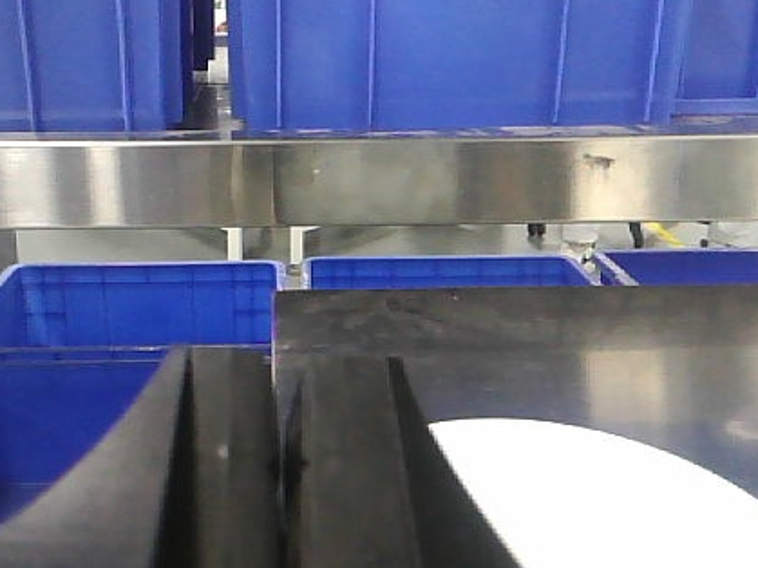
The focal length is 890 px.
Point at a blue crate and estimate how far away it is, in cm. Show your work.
Position in the image: (456, 11)
Opposite edges: (230, 16), (688, 7)
Size in the image = sqrt((688 - 230)^2 + (16 - 7)^2) = 458 px
Actual size ≈ 32.7 cm
Distance from the camera = focal length * actual size / size in the image = 890 * 32.7 / 458 = 63.5 cm
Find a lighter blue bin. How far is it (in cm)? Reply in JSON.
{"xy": [78, 312], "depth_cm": 147.9}
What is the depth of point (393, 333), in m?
0.542
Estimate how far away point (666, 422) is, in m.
0.441
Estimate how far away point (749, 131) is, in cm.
62.2
